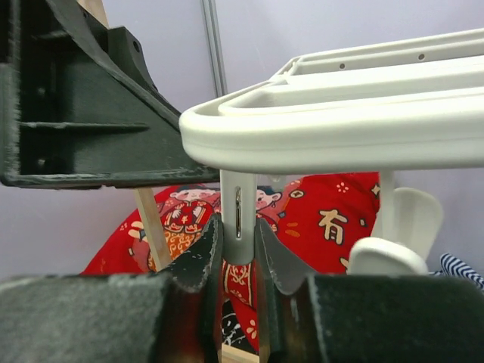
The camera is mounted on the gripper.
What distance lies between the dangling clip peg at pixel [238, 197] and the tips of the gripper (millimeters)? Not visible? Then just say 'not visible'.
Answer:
The dangling clip peg at pixel [238, 197] is 32mm away.
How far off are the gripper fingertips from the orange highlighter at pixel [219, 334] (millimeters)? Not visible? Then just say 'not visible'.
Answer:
not visible
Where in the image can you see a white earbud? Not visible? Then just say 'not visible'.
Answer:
not visible
